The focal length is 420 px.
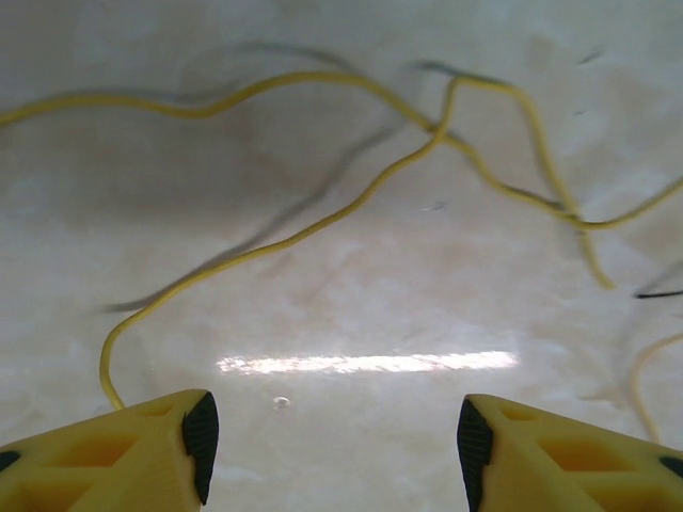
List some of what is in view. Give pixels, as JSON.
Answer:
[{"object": "yellow cable", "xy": [320, 221]}]

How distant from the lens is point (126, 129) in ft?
0.486

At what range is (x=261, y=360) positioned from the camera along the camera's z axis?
17.3 cm

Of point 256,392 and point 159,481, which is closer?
point 159,481

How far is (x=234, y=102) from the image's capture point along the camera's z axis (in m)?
0.151

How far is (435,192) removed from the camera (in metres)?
0.169

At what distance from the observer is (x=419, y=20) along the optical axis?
0.154 m

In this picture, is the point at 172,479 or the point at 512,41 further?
the point at 512,41

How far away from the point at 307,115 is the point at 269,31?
3.2 cm

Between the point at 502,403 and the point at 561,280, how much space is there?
12.3cm

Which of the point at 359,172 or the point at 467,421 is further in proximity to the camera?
the point at 359,172

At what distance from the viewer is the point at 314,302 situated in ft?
0.563

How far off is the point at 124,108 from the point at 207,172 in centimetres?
3.5

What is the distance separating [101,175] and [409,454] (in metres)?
0.175

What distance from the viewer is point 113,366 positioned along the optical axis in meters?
0.165

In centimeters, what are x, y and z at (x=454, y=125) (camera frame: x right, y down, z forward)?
(4.7, -5.3, 16.4)

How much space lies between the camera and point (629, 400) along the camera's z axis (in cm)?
20.5

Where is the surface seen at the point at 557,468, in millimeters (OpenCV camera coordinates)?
(33, 31, 61)
